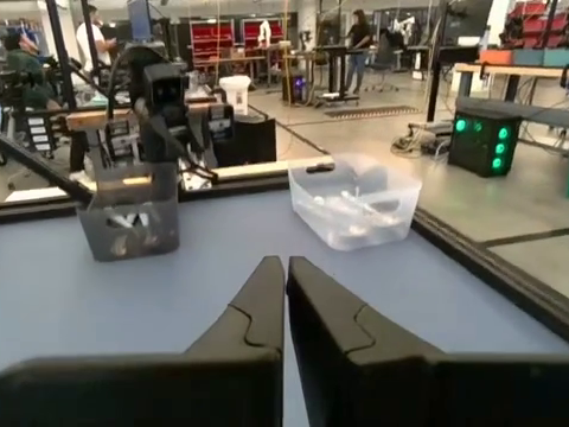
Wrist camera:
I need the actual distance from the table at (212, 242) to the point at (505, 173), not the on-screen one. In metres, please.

around 3.35 m

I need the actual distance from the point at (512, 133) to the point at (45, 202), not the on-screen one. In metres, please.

around 3.35 m

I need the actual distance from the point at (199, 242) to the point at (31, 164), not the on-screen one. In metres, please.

around 0.33 m

